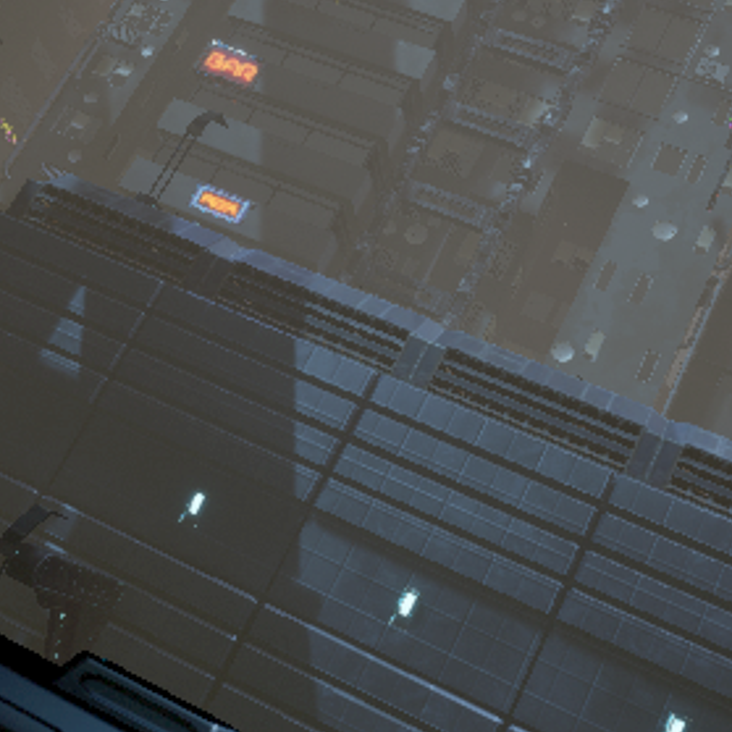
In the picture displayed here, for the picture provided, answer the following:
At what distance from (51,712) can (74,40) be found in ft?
195

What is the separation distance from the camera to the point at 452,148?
1497 inches

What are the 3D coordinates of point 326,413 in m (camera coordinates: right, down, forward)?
(-0.87, 1.25, 19.83)

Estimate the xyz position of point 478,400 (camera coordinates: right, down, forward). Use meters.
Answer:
(2.75, 0.95, 20.16)

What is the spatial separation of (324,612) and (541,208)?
78.0ft

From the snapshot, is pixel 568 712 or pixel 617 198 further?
pixel 617 198

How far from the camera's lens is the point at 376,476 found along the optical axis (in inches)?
749

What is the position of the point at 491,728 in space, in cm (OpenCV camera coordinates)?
(263, 756, 1634)

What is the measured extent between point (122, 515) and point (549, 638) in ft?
33.6

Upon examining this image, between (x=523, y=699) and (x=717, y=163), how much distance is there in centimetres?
2690

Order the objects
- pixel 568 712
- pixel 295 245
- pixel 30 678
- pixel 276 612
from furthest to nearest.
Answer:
pixel 295 245, pixel 276 612, pixel 568 712, pixel 30 678

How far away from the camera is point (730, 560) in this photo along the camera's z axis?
56.3 feet

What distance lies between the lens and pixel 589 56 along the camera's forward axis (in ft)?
120

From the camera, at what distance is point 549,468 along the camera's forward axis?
18.5 meters

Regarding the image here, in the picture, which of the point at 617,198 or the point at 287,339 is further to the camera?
the point at 617,198

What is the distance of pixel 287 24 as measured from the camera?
37.8 m

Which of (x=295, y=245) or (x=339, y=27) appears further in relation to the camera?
(x=339, y=27)

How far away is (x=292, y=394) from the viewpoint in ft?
66.1

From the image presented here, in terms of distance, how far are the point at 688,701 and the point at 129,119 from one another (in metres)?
33.9

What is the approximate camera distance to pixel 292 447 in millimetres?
19595

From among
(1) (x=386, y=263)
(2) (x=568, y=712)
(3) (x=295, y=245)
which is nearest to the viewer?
(2) (x=568, y=712)

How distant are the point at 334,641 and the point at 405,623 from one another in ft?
5.23

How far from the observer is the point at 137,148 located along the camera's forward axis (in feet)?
132
